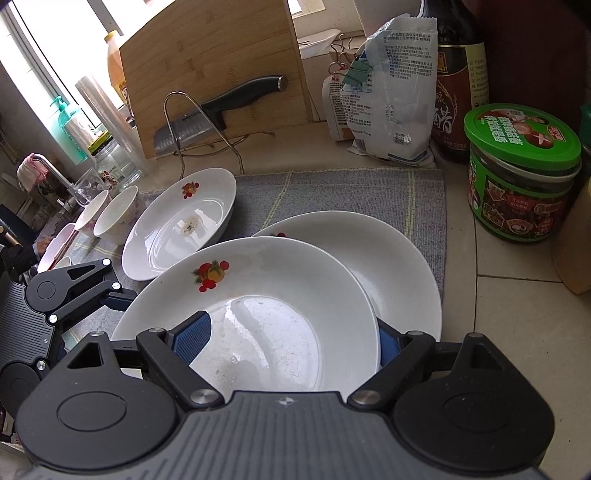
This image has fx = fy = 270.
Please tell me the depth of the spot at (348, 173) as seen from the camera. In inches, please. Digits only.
11.2
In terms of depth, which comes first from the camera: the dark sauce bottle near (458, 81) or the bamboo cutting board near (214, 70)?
dark sauce bottle
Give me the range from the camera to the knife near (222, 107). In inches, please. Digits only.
12.2
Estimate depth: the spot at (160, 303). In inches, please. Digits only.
7.0
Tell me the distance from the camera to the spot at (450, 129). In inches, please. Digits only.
8.3
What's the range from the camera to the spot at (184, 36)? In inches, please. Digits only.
11.3
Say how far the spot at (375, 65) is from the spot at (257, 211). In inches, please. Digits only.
8.0
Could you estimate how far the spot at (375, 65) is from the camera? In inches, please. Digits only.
8.0
